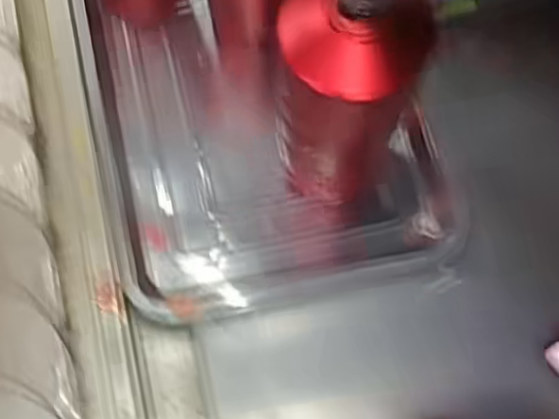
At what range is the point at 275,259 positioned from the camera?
493mm

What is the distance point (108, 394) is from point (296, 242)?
7.10 inches

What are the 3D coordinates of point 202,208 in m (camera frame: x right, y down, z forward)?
(-0.063, -0.001, 0.508)

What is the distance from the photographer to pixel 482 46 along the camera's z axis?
0.578 metres

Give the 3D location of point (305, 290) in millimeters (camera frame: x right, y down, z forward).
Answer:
(17, 60, 481)

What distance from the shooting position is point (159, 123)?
525 mm

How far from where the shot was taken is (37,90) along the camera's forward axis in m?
0.514

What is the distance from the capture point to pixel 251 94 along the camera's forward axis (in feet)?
1.777

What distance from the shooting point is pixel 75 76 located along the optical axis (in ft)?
1.702

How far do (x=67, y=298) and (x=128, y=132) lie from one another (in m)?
0.144

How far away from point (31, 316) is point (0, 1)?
0.270 meters

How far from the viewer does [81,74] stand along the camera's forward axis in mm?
520

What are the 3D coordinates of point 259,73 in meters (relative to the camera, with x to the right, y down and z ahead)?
(-0.020, -0.112, 0.543)

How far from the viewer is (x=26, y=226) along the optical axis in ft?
1.563

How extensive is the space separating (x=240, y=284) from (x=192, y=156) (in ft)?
0.380

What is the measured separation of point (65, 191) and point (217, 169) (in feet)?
0.401

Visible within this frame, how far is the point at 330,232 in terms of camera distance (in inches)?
19.82

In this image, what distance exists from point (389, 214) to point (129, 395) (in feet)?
0.781
